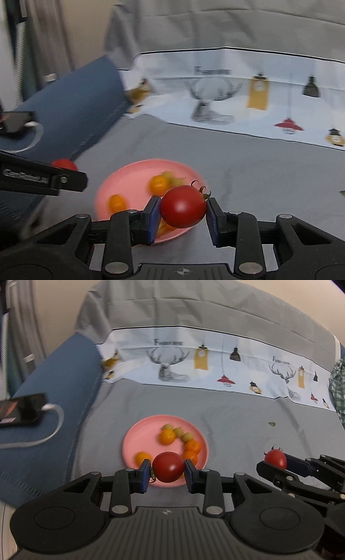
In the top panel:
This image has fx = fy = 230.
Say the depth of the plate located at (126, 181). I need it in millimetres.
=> 450 millimetres from the camera.
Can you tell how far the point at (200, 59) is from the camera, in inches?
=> That's 27.1 inches.
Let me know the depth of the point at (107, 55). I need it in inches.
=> About 30.2 inches from the camera.
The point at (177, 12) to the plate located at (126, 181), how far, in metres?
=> 0.539 metres or so.
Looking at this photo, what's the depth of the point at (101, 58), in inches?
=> About 29.7 inches.
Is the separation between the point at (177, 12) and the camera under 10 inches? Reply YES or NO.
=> NO
